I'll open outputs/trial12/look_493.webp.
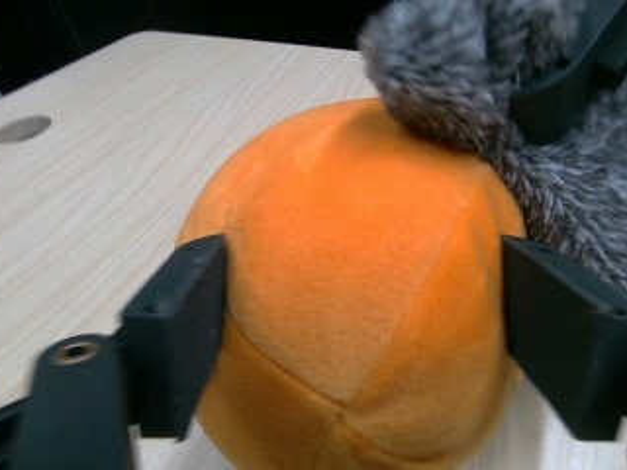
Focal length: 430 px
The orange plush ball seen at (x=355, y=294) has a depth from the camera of 0.08 m.
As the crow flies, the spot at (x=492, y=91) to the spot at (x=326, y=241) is 0.05 m.
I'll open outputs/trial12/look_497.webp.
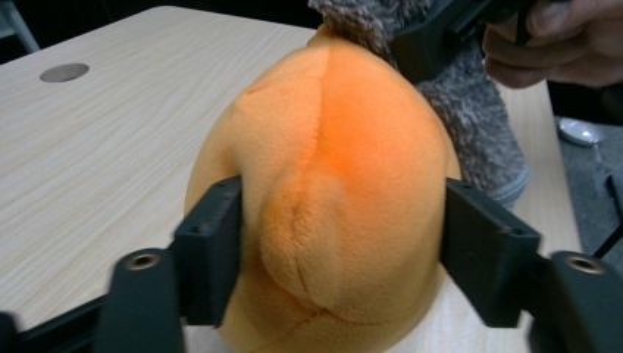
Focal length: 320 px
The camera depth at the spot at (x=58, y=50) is 0.41 m.
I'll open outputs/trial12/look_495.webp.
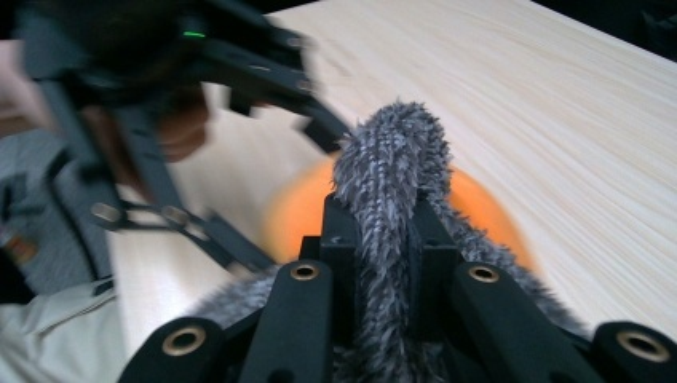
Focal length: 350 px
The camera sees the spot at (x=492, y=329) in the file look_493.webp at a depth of 0.09 m.
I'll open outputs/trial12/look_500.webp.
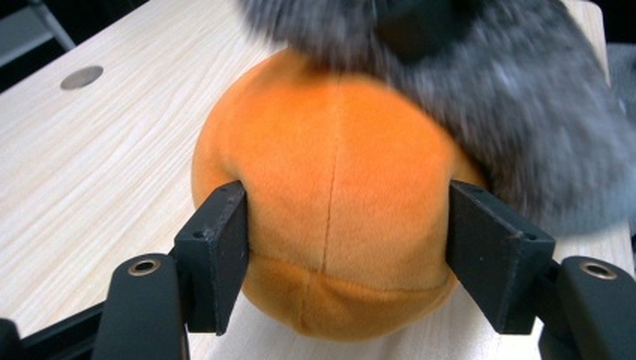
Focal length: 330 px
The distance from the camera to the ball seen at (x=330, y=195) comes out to 0.08 m.
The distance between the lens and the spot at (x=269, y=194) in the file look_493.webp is 0.09 m.
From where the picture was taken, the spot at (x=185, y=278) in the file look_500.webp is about 0.06 m away.
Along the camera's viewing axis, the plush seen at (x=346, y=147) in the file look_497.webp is 0.08 m out.
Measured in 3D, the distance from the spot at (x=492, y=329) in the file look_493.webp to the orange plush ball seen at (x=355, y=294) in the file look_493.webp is 0.03 m.
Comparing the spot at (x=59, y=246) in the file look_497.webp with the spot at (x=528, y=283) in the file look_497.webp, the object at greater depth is the spot at (x=59, y=246) in the file look_497.webp.
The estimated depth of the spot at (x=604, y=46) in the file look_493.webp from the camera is 0.09 m.
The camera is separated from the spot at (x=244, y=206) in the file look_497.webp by 0.09 m.
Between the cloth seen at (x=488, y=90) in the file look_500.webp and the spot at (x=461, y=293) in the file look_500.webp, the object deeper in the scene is the spot at (x=461, y=293) in the file look_500.webp.
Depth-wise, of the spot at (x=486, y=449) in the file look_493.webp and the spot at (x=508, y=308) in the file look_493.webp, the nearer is the spot at (x=508, y=308) in the file look_493.webp.
